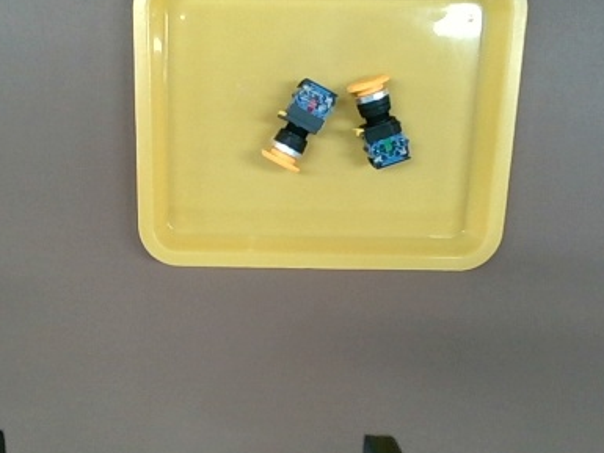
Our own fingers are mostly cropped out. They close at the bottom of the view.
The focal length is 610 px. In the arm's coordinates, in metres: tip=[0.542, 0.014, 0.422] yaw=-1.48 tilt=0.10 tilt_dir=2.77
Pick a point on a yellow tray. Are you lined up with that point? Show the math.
Yellow tray: at (228, 33)
Going straight down, the gripper lands at: (232, 201)
Offset right in the image ≈ -0.002 m
Offset up in the image ≈ 0.154 m
Image right, in the arm's axes = (cos(yaw), sin(yaw)) = (cos(-1.48), sin(-1.48)) = (0.091, -0.996)
Image up, in the arm's axes = (-sin(yaw), cos(yaw)) = (0.996, 0.091)
Move = offset right · image right + offset up · image up = -0.002 · (0.091, -0.996) + 0.154 · (0.996, 0.091) = (0.153, 0.016) m
New position = tip + move = (0.542, 0.014) + (0.153, 0.016) = (0.695, 0.030) m
Distance to move = √(0.153² + 0.016²) = 0.154 m
Lined up (within 0.02 m)? 0.154 ≥ 0.02, so no
